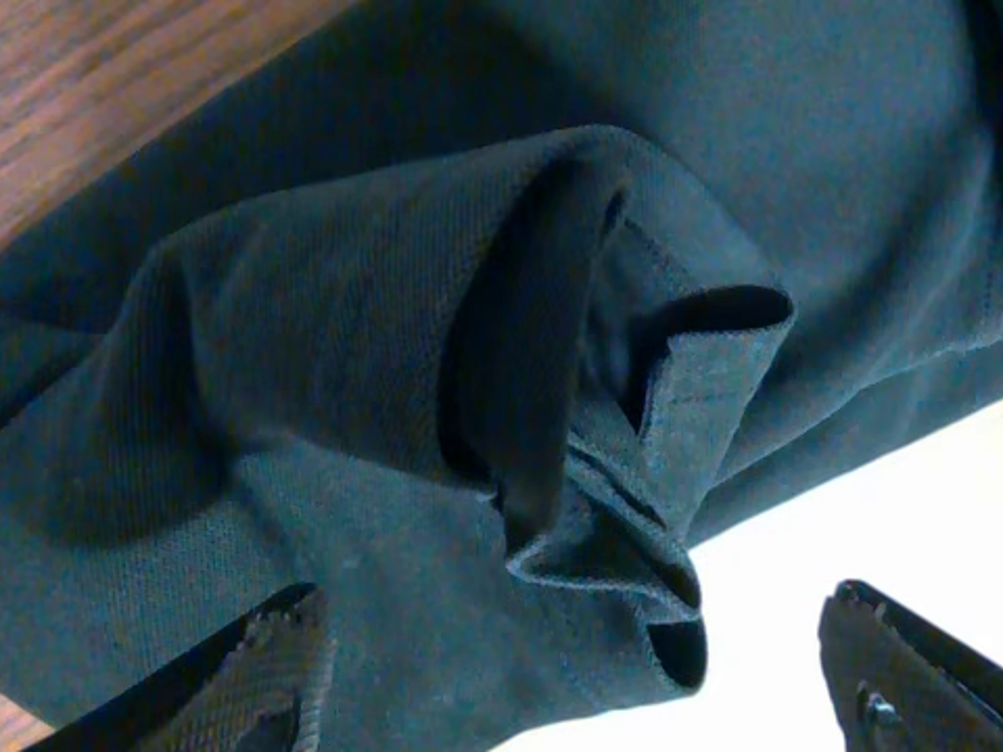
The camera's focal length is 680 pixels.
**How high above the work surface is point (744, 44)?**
Approx. 0.024 m.

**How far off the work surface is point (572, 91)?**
Approx. 0.018 m.

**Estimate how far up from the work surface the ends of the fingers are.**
Approx. 0.083 m.

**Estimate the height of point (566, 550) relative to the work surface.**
Approx. 0.058 m.

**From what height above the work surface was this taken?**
Approx. 0.165 m.

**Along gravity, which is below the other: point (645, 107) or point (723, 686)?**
Point (723, 686).

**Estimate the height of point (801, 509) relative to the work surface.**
Approx. 0.000 m.

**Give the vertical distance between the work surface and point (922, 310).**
Approx. 0.030 m.

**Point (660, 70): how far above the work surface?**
Approx. 0.023 m.

